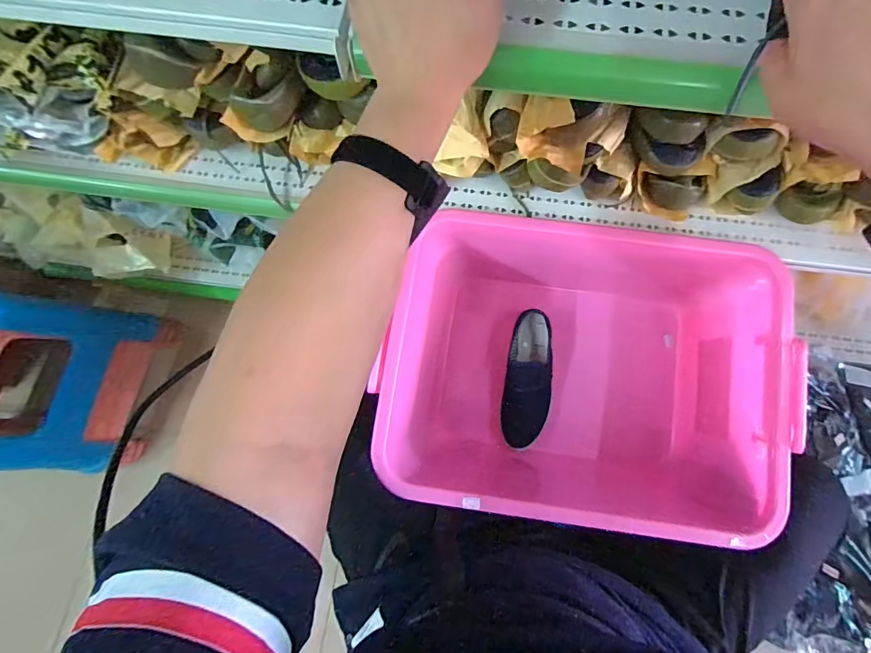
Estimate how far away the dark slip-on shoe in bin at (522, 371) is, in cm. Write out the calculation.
Opposite edges: (539, 310), (518, 448)
Physical span: about 27.2 cm
Apparent span = sqrt((539 - 518)^2 + (448 - 310)^2) = 140 px
Focal length: about 430 px
Depth = focal length * physical span / apparent span = 430 * 27.2 / 140 = 83.5 cm
